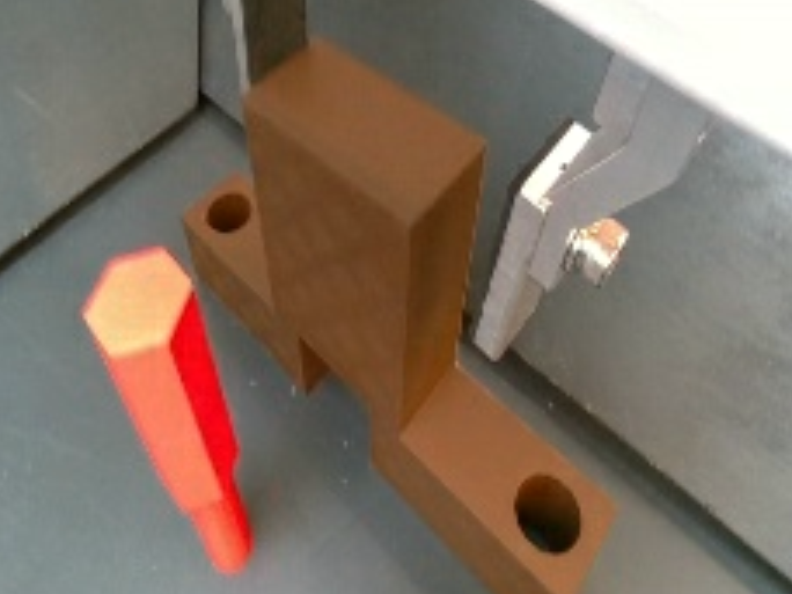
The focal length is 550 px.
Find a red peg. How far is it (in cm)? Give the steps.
Location: (144, 317)
Edges: (139, 431), (221, 394)
Apparent size = sqrt((221 - 139)**2 + (431 - 394)**2) = 90 px
True size ~ 2.0 cm
Depth = focal length * true size / apparent size = 550 * 2.0 / 90 = 12.2 cm
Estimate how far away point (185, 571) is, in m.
0.187
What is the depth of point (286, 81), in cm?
15.3
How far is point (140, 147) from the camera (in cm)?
29.4
